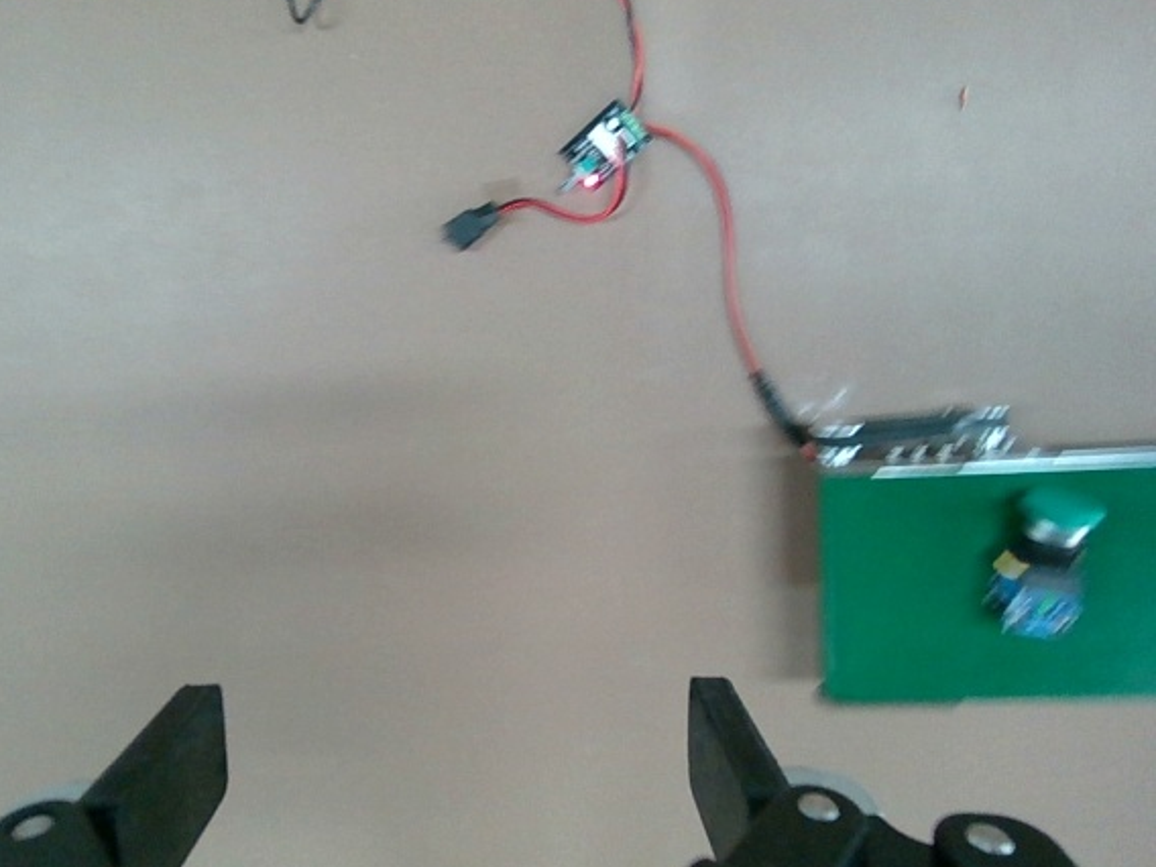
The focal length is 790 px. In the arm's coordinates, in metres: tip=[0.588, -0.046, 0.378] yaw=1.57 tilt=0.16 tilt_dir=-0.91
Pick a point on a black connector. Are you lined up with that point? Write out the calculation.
Black connector: at (471, 224)
Spot straight below the gripper: (566, 387)
Gap right in the picture ≈ -0.062 m
Gap up in the picture ≈ 0.112 m
Picture right, in the arm's axes = (cos(yaw), sin(yaw)) = (cos(1.57), sin(1.57)) = (0.001, 1.000)
Picture up, in the arm's axes = (-sin(yaw), cos(yaw)) = (-1.000, 0.001)
Move = gap right * picture right + gap up * picture up = -0.062 * (0.001, 1.000) + 0.112 * (-1.000, 0.001) = (-0.112, -0.062) m
Goal = tip + move = (0.588, -0.046) + (-0.112, -0.062) = (0.476, -0.108) m
Distance to move = sqrt((-0.112)^2 + (-0.062)^2) = 0.128 m
Lined up (within 0.02 m)? 0.128 >= 0.02, so no
